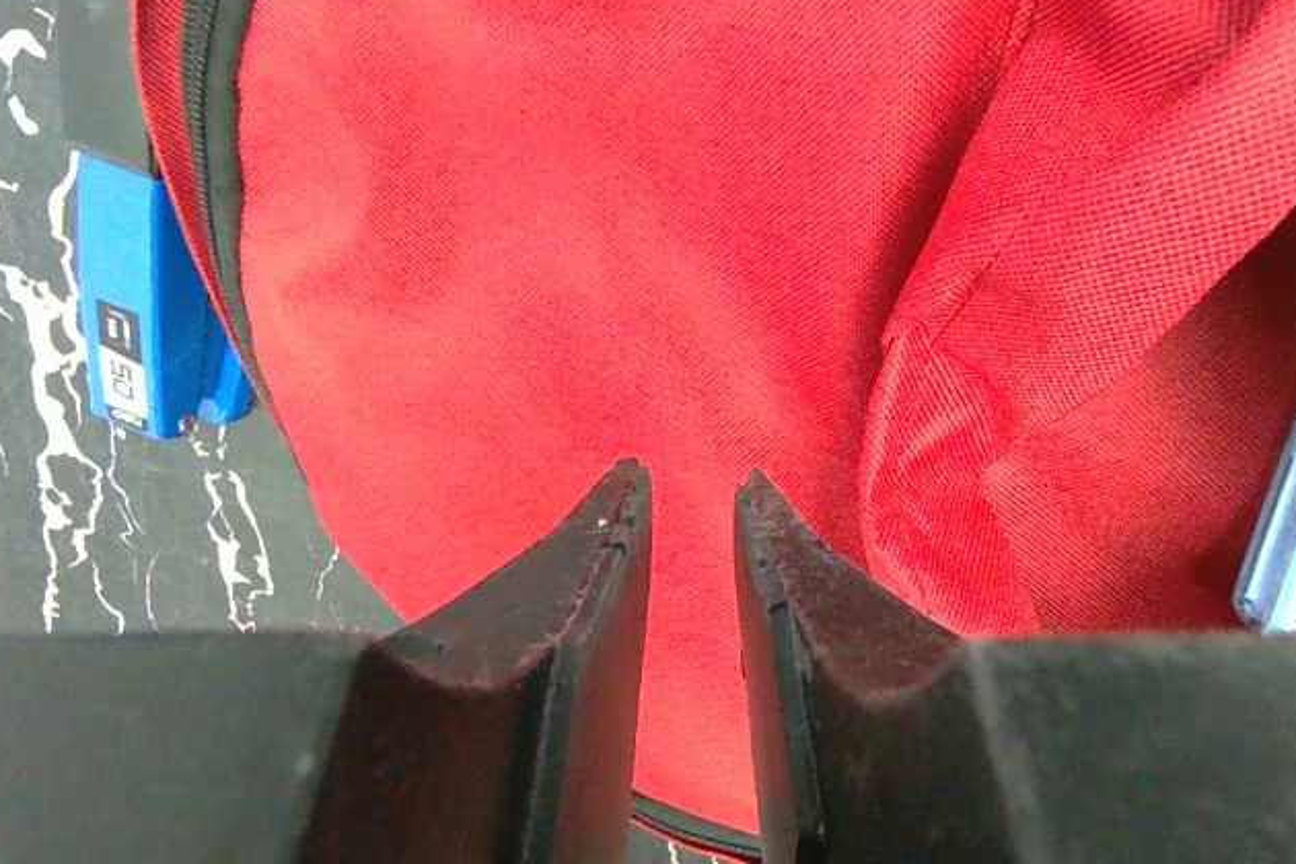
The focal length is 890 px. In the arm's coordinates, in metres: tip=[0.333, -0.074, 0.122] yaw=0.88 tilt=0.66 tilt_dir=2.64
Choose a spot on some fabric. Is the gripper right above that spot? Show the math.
Fabric: pixel (630, 103)
Where the gripper would land: (746, 354)
Gap right in the picture ≈ -0.019 m
Gap up in the picture ≈ 0.064 m
Picture right, in the arm's axes = (cos(yaw), sin(yaw)) = (cos(0.88), sin(0.88)) = (0.637, 0.771)
Picture up, in the arm's axes = (-sin(yaw), cos(yaw)) = (-0.771, 0.637)
Move = gap right × picture right + gap up × picture up = -0.019 × (0.637, 0.771) + 0.064 × (-0.771, 0.637) = (-0.061, 0.026) m
Target = tip + move = (0.333, -0.074) + (-0.061, 0.026) = (0.272, -0.048) m
Length of the move = √((-0.061)² + 0.026²) = 0.066 m
Lined up (within 0.02 m)? 0.066 ≥ 0.02, so no
